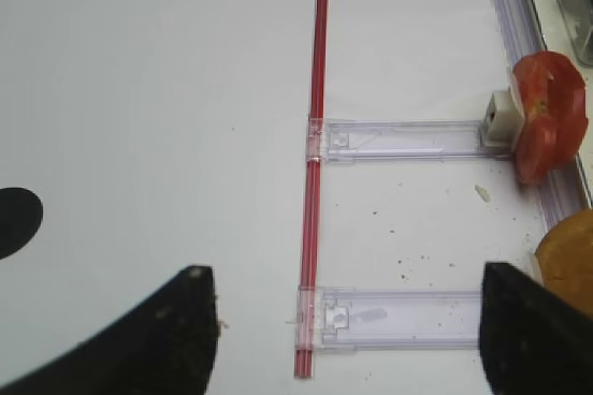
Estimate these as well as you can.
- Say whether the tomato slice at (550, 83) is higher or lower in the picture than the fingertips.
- The tomato slice at (550, 83) is higher in the picture.
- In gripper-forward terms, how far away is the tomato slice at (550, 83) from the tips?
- 253 millimetres along the approach axis.
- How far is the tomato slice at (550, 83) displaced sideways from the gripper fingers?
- Maybe 141 millimetres to the right.
